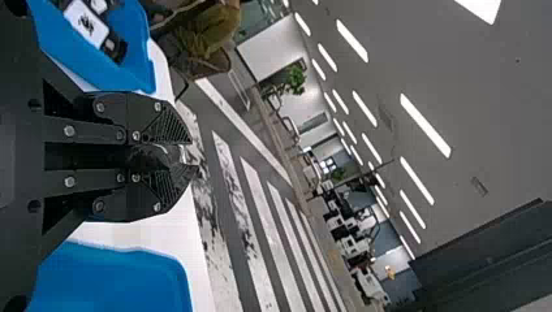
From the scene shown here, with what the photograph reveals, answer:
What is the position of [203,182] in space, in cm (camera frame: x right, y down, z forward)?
(-69.1, 25.2, 254.7)

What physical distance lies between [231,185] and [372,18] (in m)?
3.305

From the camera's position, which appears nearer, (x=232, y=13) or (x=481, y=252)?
(x=481, y=252)

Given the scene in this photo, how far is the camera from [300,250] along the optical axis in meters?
4.549

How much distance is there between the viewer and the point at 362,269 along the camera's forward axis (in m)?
8.815

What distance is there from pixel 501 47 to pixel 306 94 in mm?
5719

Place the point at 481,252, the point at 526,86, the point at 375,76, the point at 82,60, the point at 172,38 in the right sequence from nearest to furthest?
1. the point at 82,60
2. the point at 481,252
3. the point at 172,38
4. the point at 526,86
5. the point at 375,76

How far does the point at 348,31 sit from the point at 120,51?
5.648 metres

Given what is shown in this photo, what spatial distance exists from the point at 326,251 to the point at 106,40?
701.0cm

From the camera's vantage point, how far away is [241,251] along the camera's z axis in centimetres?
255.6

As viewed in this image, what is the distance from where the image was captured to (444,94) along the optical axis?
3.474 meters

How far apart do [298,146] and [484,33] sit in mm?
5861

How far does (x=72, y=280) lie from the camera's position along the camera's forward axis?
0.257 metres

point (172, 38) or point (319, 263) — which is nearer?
point (172, 38)

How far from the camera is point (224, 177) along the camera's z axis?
3093 millimetres

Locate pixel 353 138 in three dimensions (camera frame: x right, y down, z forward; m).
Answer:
(2.053, -0.459, 7.957)

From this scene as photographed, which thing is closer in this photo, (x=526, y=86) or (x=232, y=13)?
(x=232, y=13)

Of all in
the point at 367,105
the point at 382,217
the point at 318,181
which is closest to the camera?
the point at 367,105

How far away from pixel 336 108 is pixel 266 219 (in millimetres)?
4961

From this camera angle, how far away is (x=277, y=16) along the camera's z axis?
7384mm

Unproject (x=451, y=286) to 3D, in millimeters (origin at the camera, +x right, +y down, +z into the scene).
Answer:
(752, 583, 1235)

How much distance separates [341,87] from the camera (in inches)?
292.40

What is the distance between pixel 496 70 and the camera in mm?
2477
